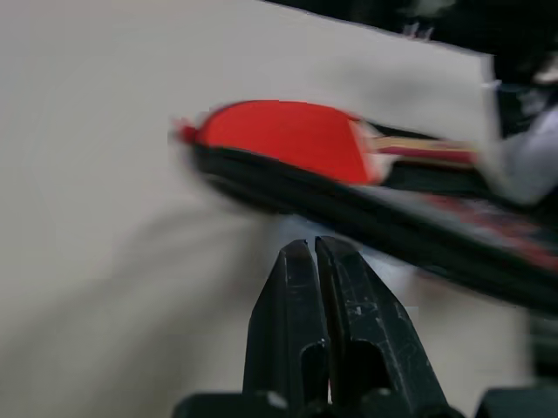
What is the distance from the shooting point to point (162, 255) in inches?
7.38

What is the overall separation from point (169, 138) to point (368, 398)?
0.821 ft

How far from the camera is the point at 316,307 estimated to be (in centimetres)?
6.7

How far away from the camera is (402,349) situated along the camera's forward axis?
60 mm

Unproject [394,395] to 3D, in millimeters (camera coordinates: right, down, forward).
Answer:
(18, 29, 54)

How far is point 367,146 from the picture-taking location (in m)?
0.260

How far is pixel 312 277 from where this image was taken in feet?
0.244

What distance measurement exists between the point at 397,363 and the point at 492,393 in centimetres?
1.4

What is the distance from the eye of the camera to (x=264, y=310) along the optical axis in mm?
70

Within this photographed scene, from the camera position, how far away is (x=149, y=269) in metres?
0.179

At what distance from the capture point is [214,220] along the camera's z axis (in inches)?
8.37

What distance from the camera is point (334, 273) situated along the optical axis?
0.245ft

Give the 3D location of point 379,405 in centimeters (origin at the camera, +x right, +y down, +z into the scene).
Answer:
(1.6, 3.1, 5.5)

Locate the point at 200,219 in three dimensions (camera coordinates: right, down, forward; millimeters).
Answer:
(-48, 5, 212)
